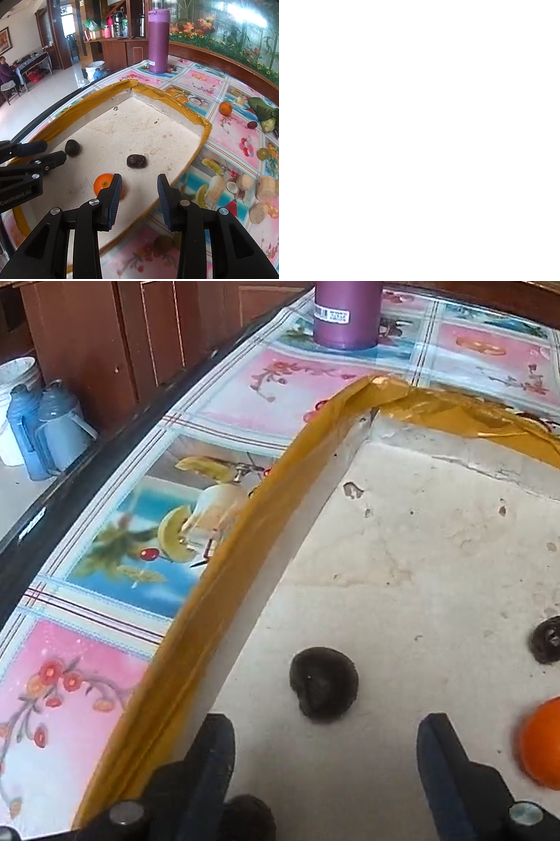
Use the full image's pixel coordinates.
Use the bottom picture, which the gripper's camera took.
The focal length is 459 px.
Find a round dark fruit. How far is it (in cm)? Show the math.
Location: (324, 683)
Opposite edges: (311, 647), (340, 718)
Apparent span = √((340 - 311)² + (718 - 647)²) = 77 px
Actual span ≈ 2.7 cm
Depth = focal length · actual span / apparent span = 459 · 2.7 / 77 = 16.1 cm
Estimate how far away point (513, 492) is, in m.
0.24
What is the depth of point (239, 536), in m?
0.15
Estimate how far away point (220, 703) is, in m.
0.16
